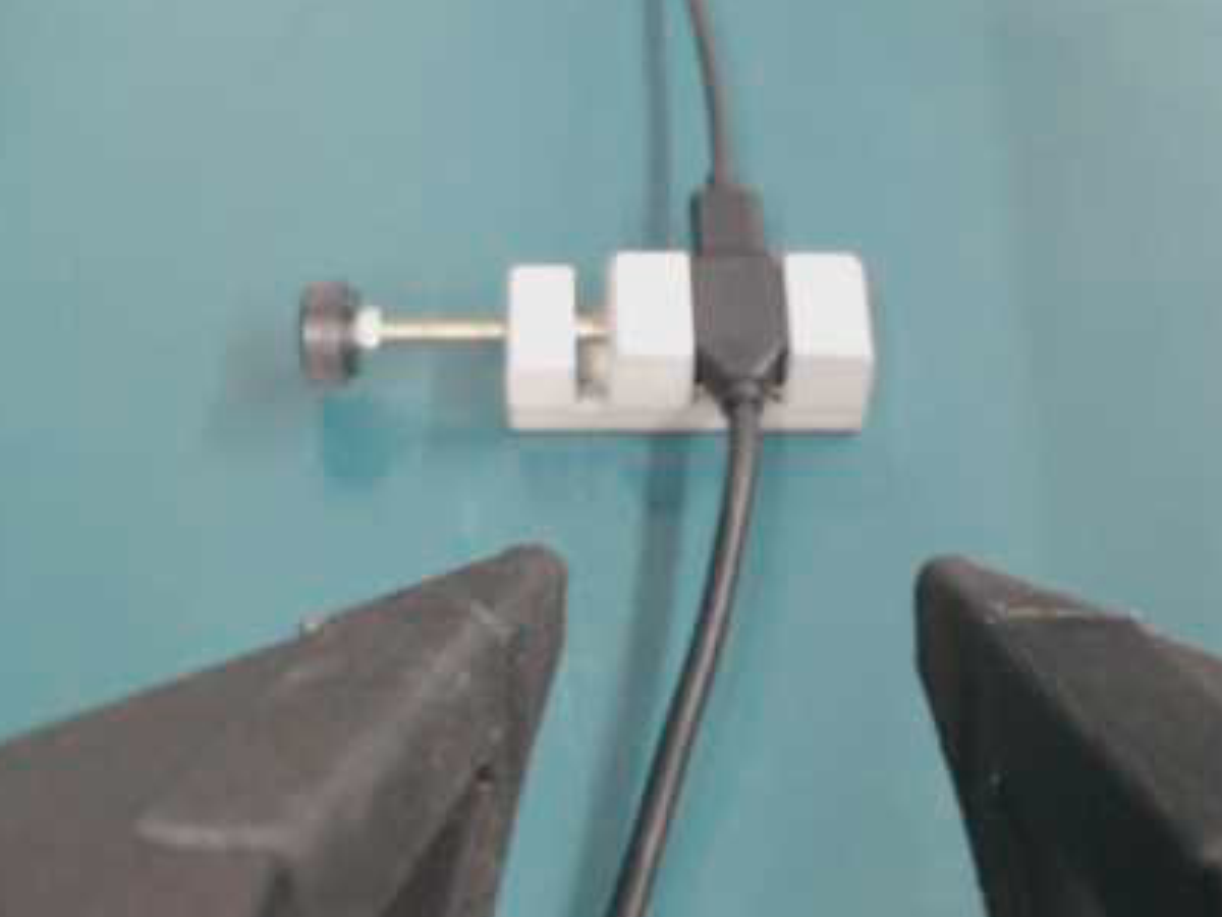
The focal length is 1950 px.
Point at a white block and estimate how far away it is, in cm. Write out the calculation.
Pixel: (649, 301)
Opposite edges: (649, 252), (649, 408)
Size in the image = 408 - 252 = 156 px
True size: about 2.8 cm
Depth = focal length * true size / size in the image = 1950 * 2.8 / 156 = 35.0 cm
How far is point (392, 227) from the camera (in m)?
0.375
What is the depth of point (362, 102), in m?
0.397
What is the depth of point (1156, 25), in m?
0.421
